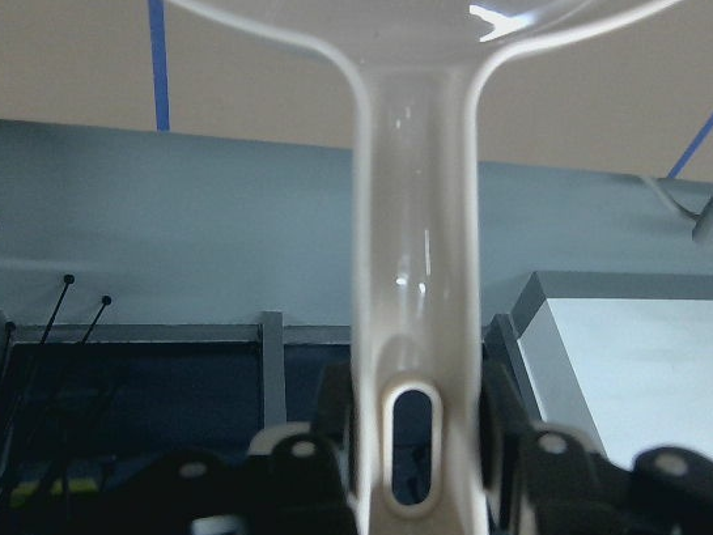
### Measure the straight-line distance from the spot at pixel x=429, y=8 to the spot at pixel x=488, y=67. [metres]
0.04 meters

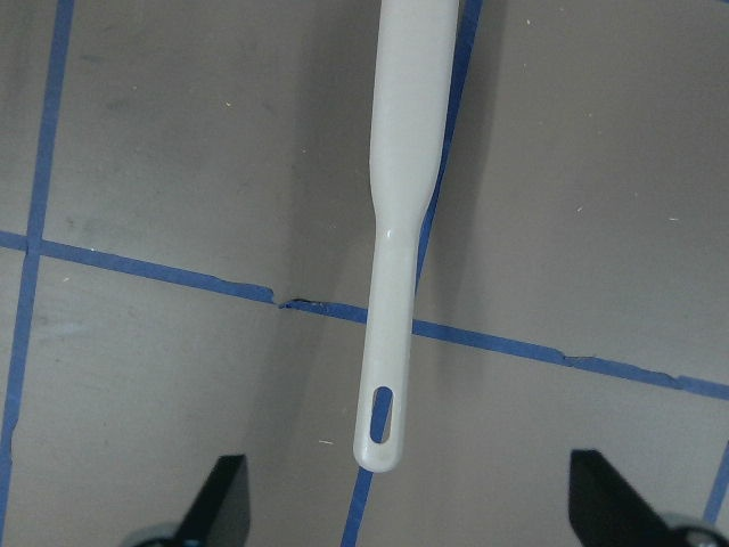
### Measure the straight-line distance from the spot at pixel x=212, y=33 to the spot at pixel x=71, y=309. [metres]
0.18 meters

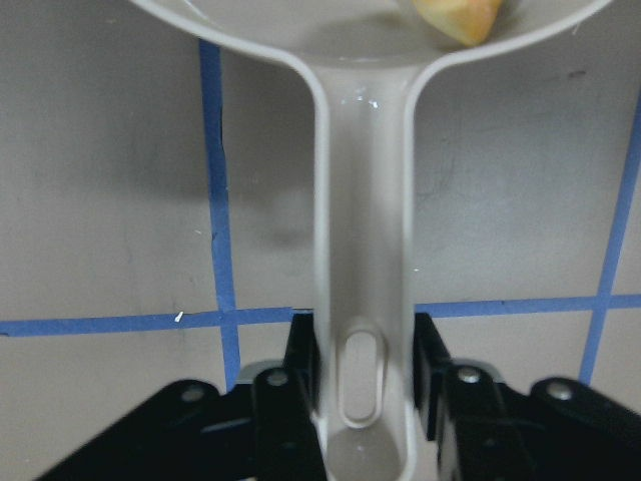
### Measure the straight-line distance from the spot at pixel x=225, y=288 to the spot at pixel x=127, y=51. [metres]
0.13 meters

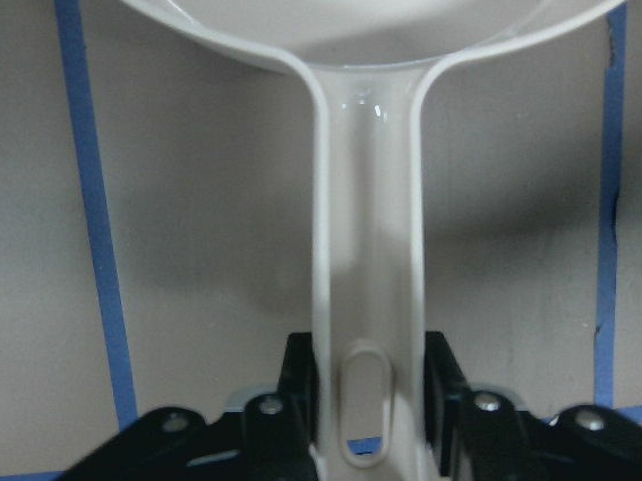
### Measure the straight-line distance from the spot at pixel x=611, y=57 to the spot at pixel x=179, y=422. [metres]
0.25 meters

